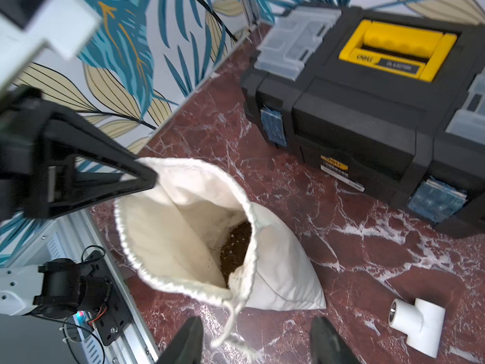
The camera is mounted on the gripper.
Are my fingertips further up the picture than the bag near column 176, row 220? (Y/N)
N.
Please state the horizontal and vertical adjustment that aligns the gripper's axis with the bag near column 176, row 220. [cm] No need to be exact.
Move the gripper 8cm to the left and 4cm down.
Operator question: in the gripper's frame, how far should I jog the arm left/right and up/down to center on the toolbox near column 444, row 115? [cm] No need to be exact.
It's 21cm to the right and 5cm up.
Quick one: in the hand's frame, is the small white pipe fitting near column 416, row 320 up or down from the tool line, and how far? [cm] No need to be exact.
Move the gripper 20cm down.
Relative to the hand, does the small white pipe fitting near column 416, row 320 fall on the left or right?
Going by the photo, right.
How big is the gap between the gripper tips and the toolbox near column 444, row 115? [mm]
I estimate 294mm.
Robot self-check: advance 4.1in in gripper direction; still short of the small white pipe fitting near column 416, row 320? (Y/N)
Y
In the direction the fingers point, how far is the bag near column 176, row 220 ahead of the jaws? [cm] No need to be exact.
14cm forward.
